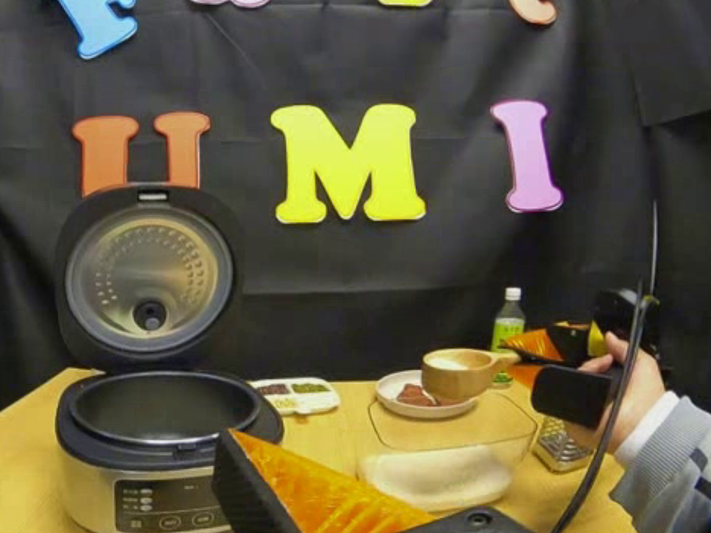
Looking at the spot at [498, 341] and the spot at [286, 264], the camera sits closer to the spot at [498, 341].
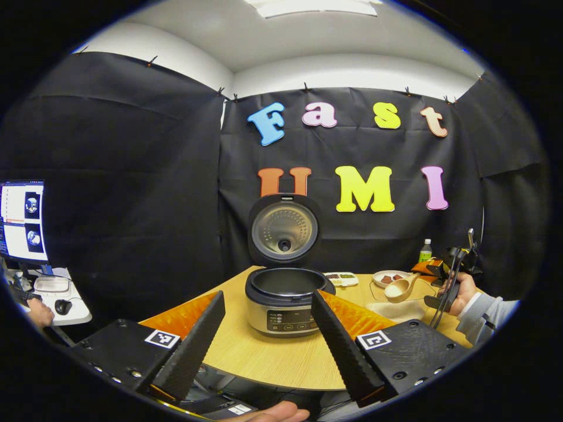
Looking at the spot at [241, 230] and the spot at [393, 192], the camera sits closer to the spot at [393, 192].
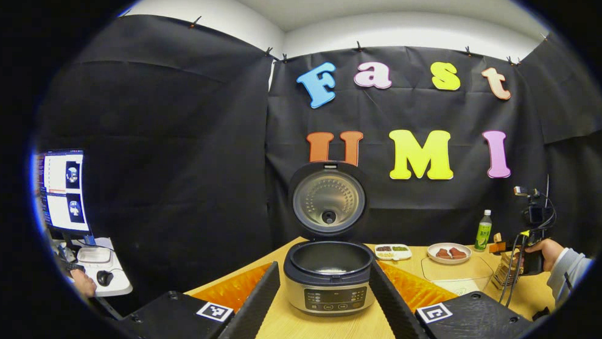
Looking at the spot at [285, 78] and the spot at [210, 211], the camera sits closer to the spot at [210, 211].
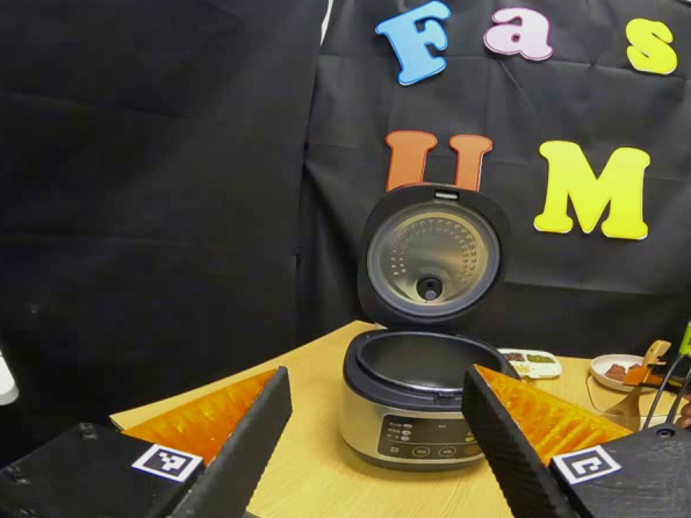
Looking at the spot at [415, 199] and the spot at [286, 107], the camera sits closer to the spot at [415, 199].
